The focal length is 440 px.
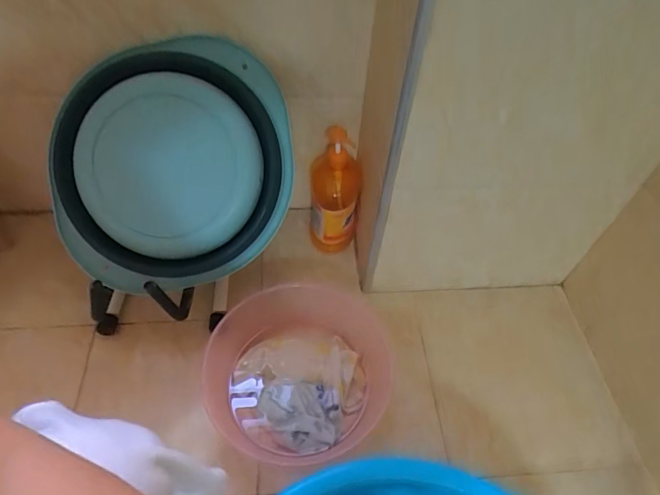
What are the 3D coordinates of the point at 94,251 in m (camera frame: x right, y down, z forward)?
(-0.364, 0.006, 0.687)

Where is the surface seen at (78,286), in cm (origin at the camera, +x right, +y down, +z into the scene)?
(-51.1, 7.8, 90.2)

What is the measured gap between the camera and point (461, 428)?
734 millimetres

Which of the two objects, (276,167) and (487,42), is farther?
(276,167)

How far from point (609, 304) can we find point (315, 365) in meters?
0.535

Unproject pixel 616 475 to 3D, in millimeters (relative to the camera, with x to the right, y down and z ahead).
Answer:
(451, 359, 699)

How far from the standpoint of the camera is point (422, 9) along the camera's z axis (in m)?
0.486

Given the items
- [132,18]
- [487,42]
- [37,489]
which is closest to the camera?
[37,489]

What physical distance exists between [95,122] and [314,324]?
1.530 feet

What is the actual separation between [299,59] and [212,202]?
28.3 centimetres

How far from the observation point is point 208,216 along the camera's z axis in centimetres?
69.0

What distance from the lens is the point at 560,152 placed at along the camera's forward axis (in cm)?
65.1

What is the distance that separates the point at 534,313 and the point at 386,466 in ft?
1.641

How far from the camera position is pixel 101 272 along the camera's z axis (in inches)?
27.55

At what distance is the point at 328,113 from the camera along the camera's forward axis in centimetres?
85.1

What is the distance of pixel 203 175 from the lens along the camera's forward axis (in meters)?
0.690

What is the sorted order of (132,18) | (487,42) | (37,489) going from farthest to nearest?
(132,18) > (487,42) > (37,489)

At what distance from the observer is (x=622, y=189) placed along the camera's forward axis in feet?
2.388

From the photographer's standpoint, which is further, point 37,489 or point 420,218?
point 420,218

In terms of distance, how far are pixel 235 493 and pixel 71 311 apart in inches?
17.70

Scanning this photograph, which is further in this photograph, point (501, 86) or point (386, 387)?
point (386, 387)

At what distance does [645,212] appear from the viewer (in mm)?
717

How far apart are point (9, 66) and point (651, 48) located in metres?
0.901
